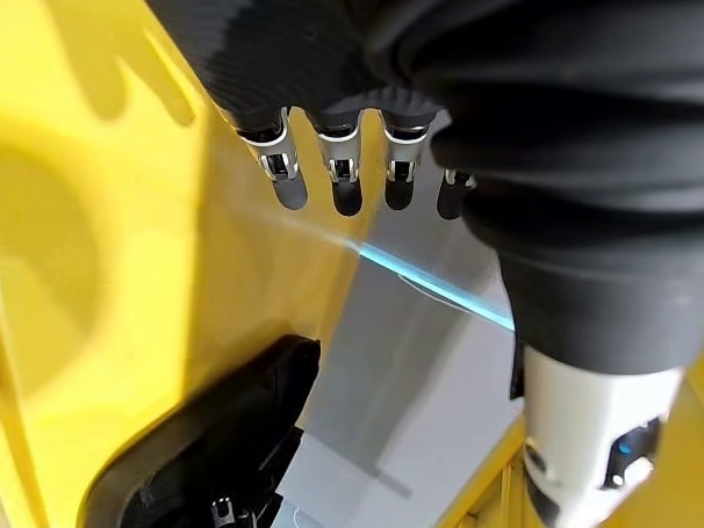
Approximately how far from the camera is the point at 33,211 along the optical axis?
0.143 metres

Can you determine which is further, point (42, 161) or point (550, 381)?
point (42, 161)

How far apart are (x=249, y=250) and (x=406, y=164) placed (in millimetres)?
157

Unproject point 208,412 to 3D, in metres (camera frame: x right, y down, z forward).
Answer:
(-0.117, 0.122, 0.297)

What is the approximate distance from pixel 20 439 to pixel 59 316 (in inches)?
2.61

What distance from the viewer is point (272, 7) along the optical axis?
0.070m

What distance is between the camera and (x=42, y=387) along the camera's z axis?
6.87 inches

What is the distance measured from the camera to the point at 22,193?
0.452ft

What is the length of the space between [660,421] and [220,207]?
23.0 cm

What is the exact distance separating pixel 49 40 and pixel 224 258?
0.494 ft

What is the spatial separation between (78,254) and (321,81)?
0.141 metres

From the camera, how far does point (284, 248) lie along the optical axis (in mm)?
329

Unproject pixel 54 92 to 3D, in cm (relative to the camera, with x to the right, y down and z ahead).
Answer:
(-10.4, -6.0, 13.4)

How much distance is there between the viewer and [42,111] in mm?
133

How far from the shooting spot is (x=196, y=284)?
24.5 cm

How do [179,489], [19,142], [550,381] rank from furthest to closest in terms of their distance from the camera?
[179,489] → [19,142] → [550,381]

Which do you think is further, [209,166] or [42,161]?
[209,166]

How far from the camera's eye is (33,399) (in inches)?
6.80

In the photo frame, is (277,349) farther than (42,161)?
Yes

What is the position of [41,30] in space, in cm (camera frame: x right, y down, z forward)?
(-10.0, -7.5, 12.4)

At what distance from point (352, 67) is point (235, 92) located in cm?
3.3

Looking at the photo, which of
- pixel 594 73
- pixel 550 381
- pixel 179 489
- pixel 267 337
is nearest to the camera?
pixel 594 73

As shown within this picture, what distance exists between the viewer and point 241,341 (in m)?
0.330
